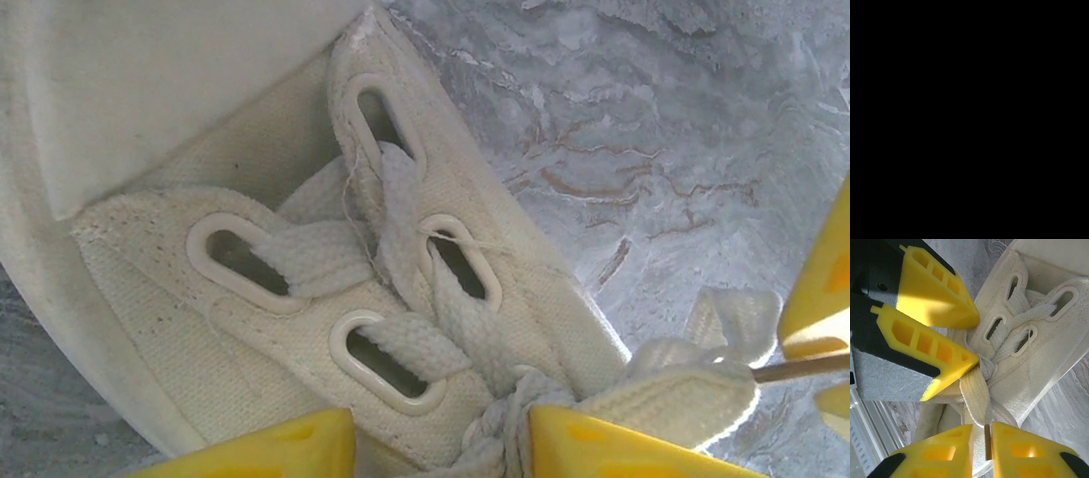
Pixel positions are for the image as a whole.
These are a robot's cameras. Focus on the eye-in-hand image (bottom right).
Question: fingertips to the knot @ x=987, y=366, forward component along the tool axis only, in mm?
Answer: 37 millimeters

